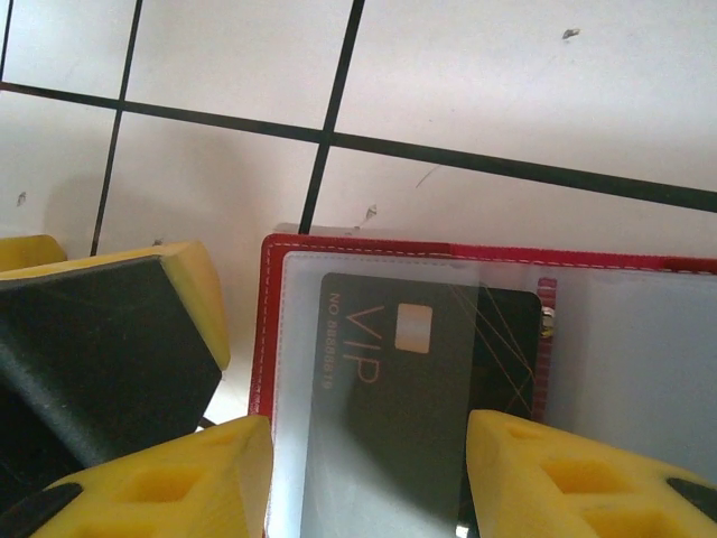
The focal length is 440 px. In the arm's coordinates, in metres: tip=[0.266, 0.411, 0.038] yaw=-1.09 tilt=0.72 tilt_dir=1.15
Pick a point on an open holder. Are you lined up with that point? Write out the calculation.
Open holder: at (269, 336)
Going straight down, the gripper lands at: (391, 423)
Gap right in the image ≈ -0.039 m
Gap up in the image ≈ 0.019 m
Image right, in the arm's axes = (cos(yaw), sin(yaw)) = (cos(-1.09), sin(-1.09)) = (0.462, -0.887)
Image up, in the arm's axes = (-sin(yaw), cos(yaw)) = (0.887, 0.462)
Move = gap right × image right + gap up × image up = -0.039 × (0.462, -0.887) + 0.019 × (0.887, 0.462) = (-0.001, 0.043) m
New position = tip + move = (0.266, 0.411) + (-0.001, 0.043) = (0.265, 0.454) m
Distance to move = √((-0.001)² + 0.043²) = 0.043 m
Lined up (within 0.02 m)? 0.043 ≥ 0.02, so no
